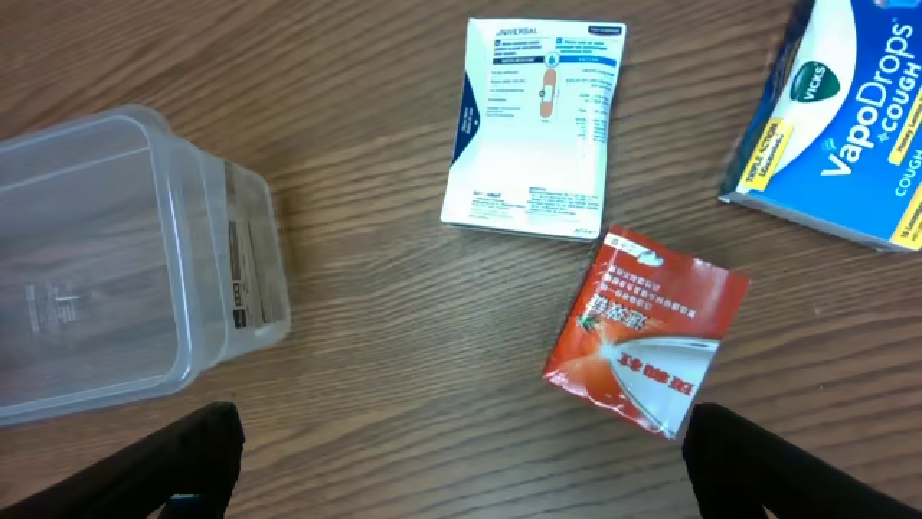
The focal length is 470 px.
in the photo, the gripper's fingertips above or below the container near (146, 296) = below
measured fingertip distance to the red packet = 16.6 centimeters
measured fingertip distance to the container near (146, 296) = 31.8 centimeters
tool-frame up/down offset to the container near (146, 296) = 8.9 centimeters down
